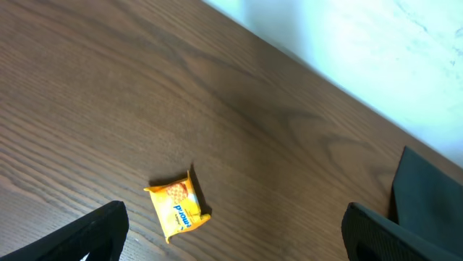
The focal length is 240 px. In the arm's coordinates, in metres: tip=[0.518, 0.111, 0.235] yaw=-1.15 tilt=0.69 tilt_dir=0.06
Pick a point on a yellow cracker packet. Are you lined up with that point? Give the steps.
Yellow cracker packet: at (174, 199)
Where the gripper would land if lowered straight down: (184, 186)
Offset right in the image ~ -0.011 m
Offset up in the image ~ -0.016 m
Image right, in the arm's axes = (cos(yaw), sin(yaw)) = (cos(-1.15), sin(-1.15)) = (0.408, -0.913)
Image up, in the arm's axes = (-sin(yaw), cos(yaw)) = (0.913, 0.408)
Move = offset right * image right + offset up * image up = -0.011 * (0.408, -0.913) + (-0.016) * (0.913, 0.408) = (-0.019, 0.004) m
Goal = tip + move = (0.518, 0.111) + (-0.019, 0.004) = (0.499, 0.115) m
Length of the move = sqrt((-0.019)**2 + 0.004**2) = 0.019 m
Lined up (within 0.02 m)? 0.019 < 0.02, so yes
